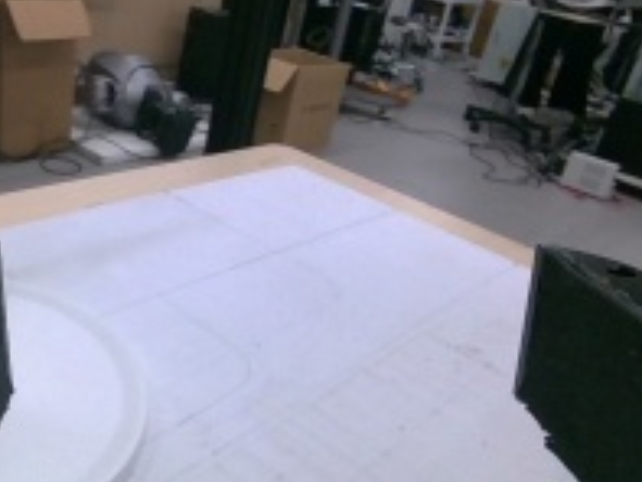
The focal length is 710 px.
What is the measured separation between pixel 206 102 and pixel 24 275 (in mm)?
2947

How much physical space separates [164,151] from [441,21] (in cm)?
319.6

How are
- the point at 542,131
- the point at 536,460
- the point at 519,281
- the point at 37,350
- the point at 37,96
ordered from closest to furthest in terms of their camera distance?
the point at 37,350
the point at 536,460
the point at 519,281
the point at 37,96
the point at 542,131

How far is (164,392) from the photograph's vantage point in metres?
0.367

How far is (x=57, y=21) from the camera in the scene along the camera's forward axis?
2.037 m

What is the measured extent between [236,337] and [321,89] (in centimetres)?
255.0

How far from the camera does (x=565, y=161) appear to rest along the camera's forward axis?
3574 millimetres

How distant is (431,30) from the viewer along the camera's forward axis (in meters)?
5.170

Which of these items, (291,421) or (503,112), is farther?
(503,112)

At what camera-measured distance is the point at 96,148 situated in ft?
7.775

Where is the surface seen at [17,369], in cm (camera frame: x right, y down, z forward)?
(-15.1, 6.5, 33.3)

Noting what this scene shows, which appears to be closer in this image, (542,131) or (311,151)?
(311,151)

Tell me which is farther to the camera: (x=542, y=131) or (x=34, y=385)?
(x=542, y=131)

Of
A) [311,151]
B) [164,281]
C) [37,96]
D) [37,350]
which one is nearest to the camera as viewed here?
[37,350]

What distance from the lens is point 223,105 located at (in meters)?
1.558

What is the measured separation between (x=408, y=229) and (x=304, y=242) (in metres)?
0.130

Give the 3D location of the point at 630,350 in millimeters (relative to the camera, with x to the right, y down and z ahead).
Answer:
(33, 12, 84)

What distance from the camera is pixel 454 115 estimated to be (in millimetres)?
4276

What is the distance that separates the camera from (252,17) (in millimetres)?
1470

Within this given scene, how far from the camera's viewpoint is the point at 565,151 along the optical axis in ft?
12.202

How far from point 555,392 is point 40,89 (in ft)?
7.553

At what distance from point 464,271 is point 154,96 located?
6.970ft

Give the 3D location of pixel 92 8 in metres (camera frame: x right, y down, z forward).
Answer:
(-0.954, -0.982, 2.850)
